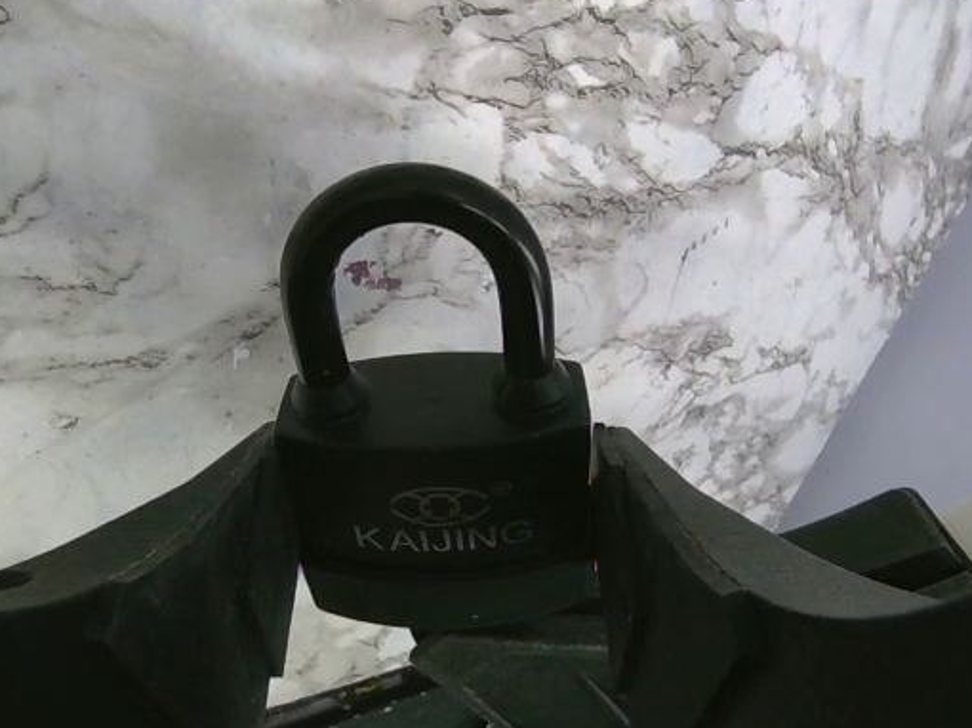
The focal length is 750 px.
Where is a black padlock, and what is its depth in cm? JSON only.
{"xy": [433, 467], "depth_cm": 11.8}
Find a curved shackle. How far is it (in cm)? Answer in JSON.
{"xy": [391, 195], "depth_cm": 10.1}
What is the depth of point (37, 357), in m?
0.194
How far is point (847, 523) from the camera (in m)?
0.181
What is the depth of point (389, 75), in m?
0.222
